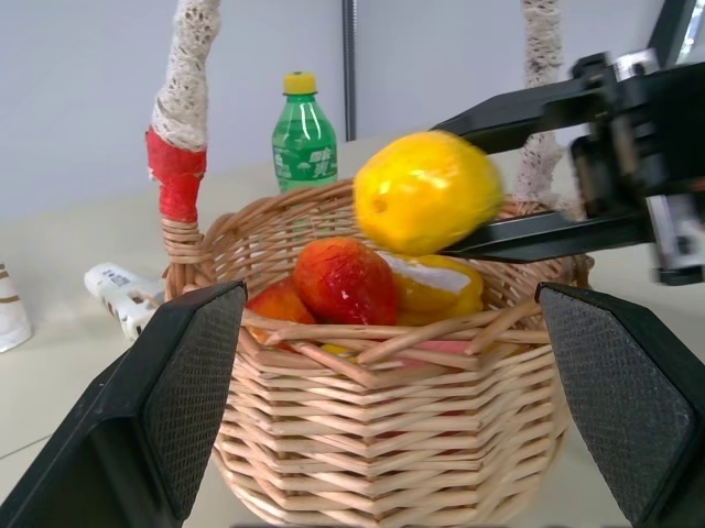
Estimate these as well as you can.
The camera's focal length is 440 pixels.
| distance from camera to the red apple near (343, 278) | 0.223 m |
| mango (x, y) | (435, 287) |
